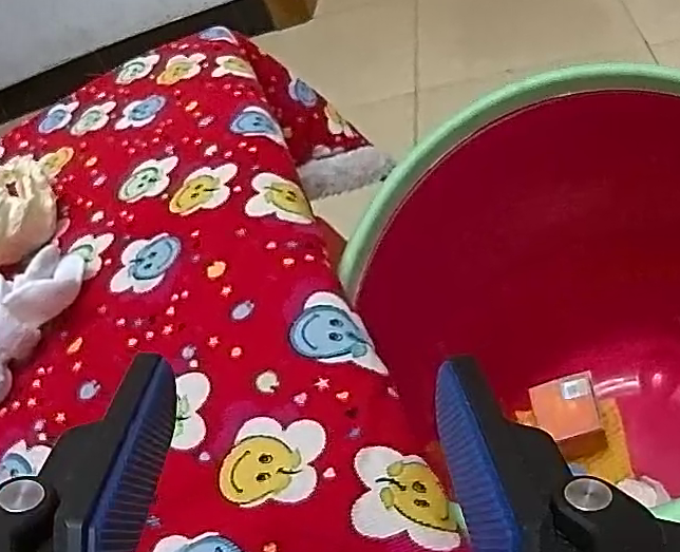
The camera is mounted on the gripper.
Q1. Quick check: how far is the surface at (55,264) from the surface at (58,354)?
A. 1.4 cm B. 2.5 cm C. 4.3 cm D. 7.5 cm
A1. C. 4.3 cm

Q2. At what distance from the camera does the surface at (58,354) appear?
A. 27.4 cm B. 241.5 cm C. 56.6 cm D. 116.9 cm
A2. A. 27.4 cm

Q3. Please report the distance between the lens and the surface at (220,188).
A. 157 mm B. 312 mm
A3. B. 312 mm

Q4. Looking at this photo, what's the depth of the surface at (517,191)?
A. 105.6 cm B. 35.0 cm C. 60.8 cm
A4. B. 35.0 cm

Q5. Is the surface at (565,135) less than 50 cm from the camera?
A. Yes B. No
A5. A. Yes

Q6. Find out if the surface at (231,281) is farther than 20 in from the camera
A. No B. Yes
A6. A. No

